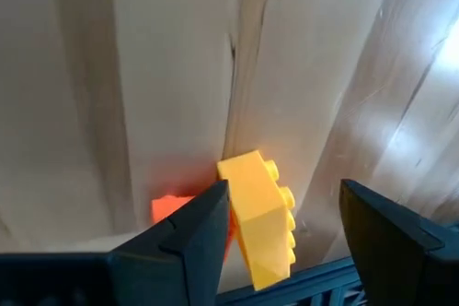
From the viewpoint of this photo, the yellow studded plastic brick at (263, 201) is 11.4 cm away.
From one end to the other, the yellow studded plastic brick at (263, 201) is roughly 6.0 cm.
